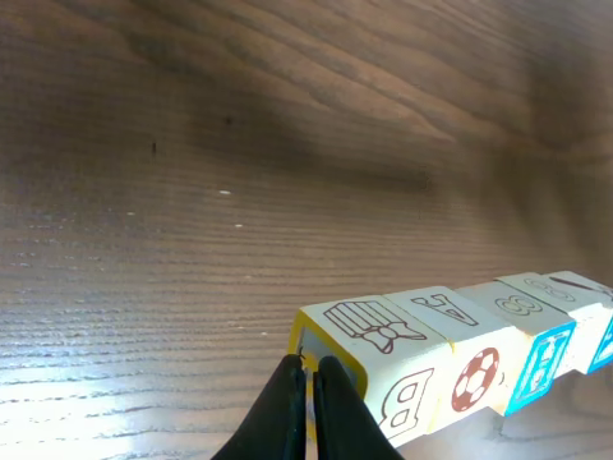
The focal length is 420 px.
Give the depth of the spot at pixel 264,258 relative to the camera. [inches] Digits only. 9
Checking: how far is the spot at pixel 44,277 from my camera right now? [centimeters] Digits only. 17
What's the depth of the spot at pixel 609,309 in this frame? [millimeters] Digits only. 152
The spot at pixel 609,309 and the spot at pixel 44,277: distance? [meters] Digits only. 0.22
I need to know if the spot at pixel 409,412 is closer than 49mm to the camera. no
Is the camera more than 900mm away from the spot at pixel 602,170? no
